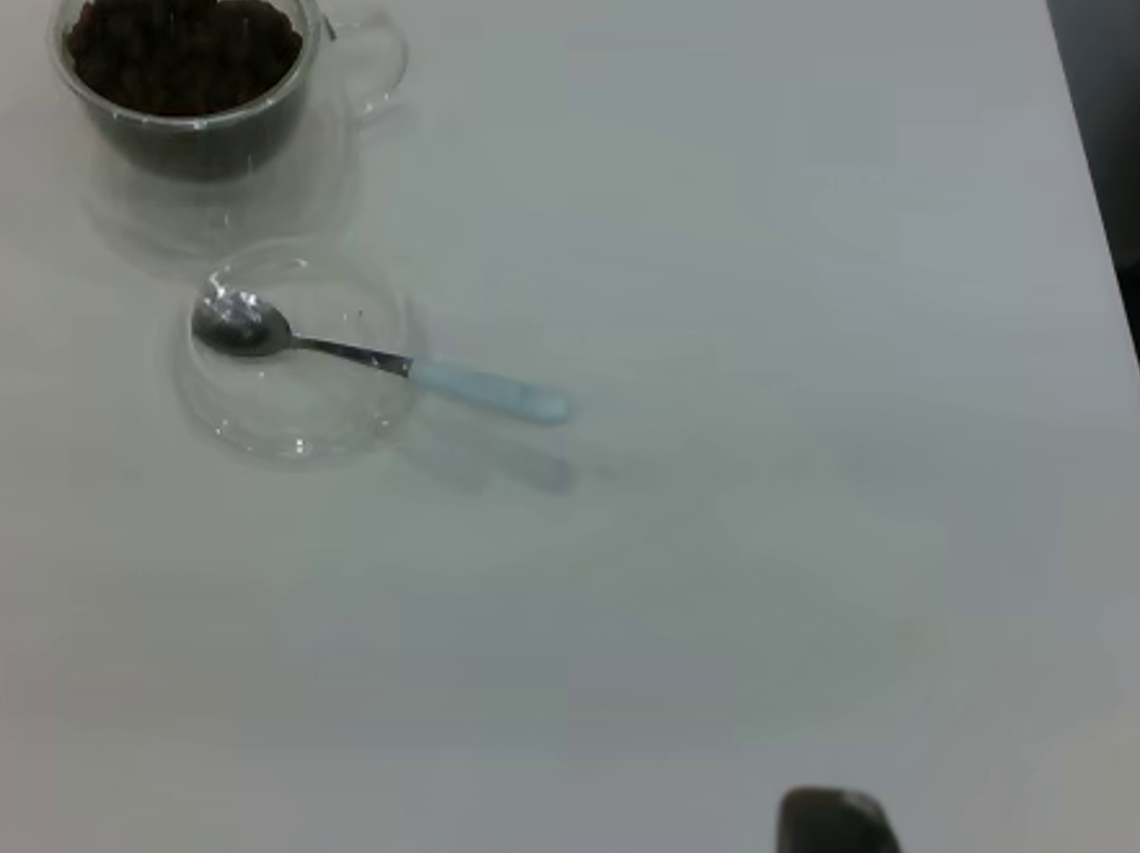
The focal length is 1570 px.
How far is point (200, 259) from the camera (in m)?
0.569
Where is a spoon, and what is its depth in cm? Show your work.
Position in the image: (236, 324)
Edges: (195, 310), (553, 423)
Span in the image = √((553 - 195)² + (423 - 310)²) = 375 px
True span ≈ 13.3 cm
Distance = focal length × true span / span in the image = 1570 × 13.3 / 375 = 55.7 cm
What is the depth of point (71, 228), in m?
0.572
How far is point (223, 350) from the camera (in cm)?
54.8
